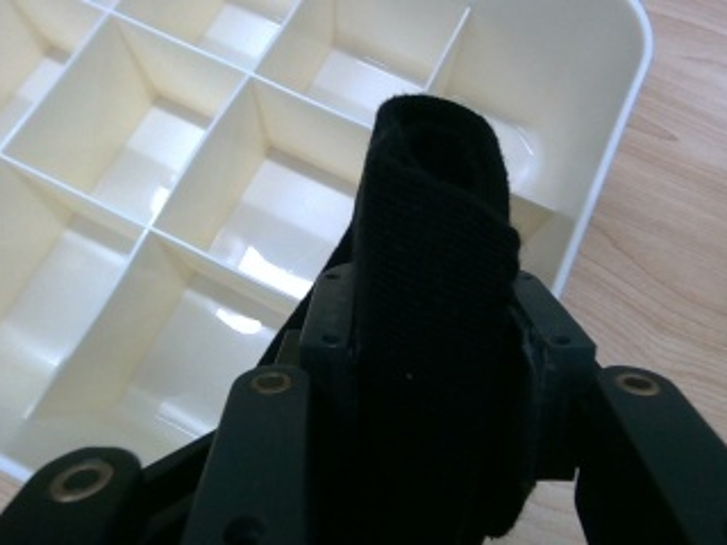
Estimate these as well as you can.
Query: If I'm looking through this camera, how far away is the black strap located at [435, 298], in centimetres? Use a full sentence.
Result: In camera coordinates, the black strap located at [435, 298] has a depth of 6.8 centimetres.
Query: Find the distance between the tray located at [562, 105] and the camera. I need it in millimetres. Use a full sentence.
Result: Relative to the camera, the tray located at [562, 105] sits at a depth of 194 millimetres.
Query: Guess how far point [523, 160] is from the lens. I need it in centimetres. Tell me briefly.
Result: Looking through the camera, point [523, 160] is about 21.6 centimetres away.
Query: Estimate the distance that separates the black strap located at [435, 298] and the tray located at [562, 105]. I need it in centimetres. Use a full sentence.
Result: The direct distance between the black strap located at [435, 298] and the tray located at [562, 105] works out to 16.0 centimetres.
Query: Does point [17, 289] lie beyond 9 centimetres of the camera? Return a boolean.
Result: True
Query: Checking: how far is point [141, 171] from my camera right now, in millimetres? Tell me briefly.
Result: Measured from the camera, point [141, 171] is 212 millimetres away.
